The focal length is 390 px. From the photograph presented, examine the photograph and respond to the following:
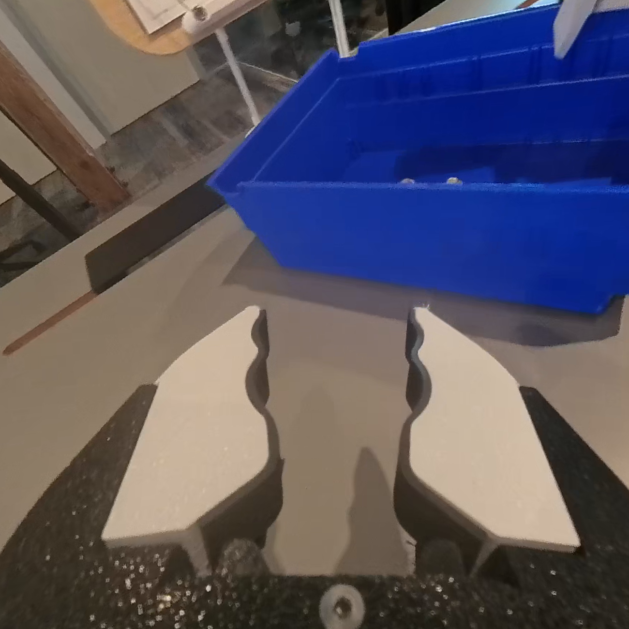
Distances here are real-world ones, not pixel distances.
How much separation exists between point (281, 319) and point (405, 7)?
1003mm

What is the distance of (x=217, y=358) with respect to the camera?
102 mm

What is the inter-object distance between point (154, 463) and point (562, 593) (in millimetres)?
70

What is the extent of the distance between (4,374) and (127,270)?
17.0 centimetres

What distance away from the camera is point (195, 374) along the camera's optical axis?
96mm

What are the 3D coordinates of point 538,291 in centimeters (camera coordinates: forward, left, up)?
(23.7, -14.1, 1.3)

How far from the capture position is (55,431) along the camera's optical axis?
356 millimetres

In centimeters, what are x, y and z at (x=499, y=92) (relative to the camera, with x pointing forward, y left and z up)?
(34.3, -16.2, 19.1)

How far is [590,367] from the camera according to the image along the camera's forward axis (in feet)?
0.71

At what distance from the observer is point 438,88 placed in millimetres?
370

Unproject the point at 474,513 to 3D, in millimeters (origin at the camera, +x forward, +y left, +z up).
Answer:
(62, -27, -34)

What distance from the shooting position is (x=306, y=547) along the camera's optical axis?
0.21m

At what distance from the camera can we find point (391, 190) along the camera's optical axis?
22.6 cm

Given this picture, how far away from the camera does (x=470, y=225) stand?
0.718 ft

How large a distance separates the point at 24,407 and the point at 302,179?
0.35 m

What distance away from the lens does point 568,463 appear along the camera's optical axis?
69 millimetres
